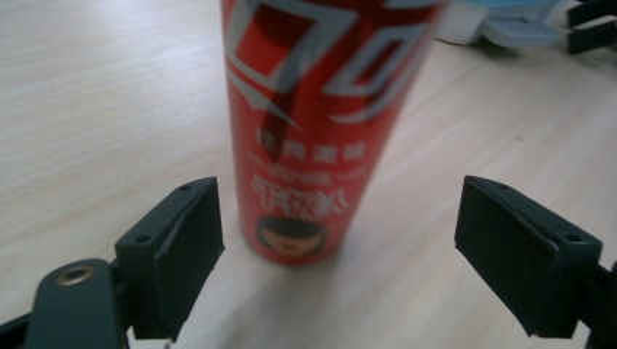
Need depth of the spot at pixel [35, 38] from the camera. Looks like 24.0cm.
Checking: how far is the can seen at [313, 124] from my camera right now? I'd estimate 9.6cm.
